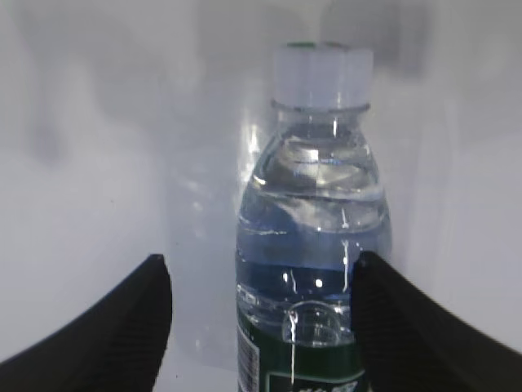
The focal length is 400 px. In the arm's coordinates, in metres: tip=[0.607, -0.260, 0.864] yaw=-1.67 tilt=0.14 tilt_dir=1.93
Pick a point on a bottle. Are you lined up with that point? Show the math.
Bottle: pixel (314, 237)
Where the gripper would land: (273, 171)
Gap right in the picture ≈ 0.018 m
Gap up in the picture ≈ -0.005 m
Picture right, in the arm's axes = (cos(yaw), sin(yaw)) = (cos(-1.67), sin(-1.67)) = (-0.099, -0.995)
Picture up, in the arm's axes = (-sin(yaw), cos(yaw)) = (0.995, -0.099)
Move = gap right · picture right + gap up · picture up = 0.018 · (-0.099, -0.995) + (-0.005) · (0.995, -0.099) = (-0.007, -0.017) m
New position = tip + move = (0.607, -0.260) + (-0.007, -0.017) = (0.600, -0.277) m
Distance to move = √((-0.007)² + (-0.017)²) = 0.018 m
Lined up (within 0.02 m)? 0.018 < 0.02, so yes
